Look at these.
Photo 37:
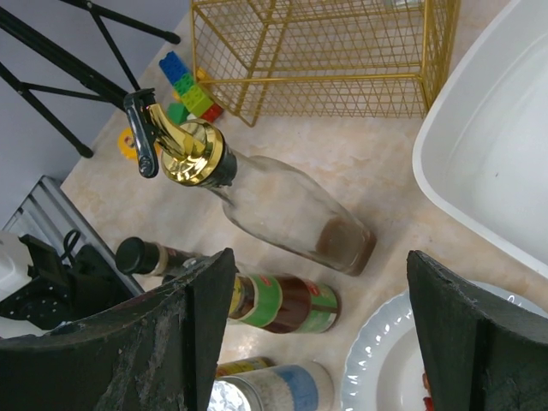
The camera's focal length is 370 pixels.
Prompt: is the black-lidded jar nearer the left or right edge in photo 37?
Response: left

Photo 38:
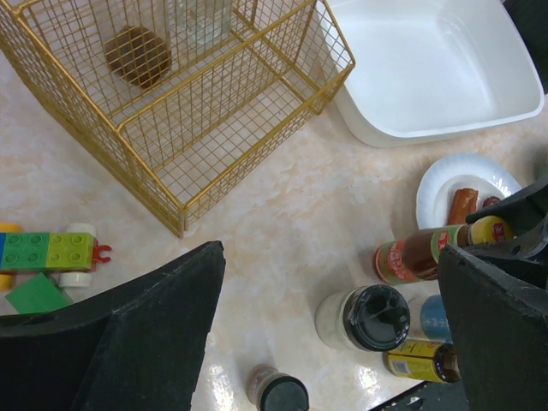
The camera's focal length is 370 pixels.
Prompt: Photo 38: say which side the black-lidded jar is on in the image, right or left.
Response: right

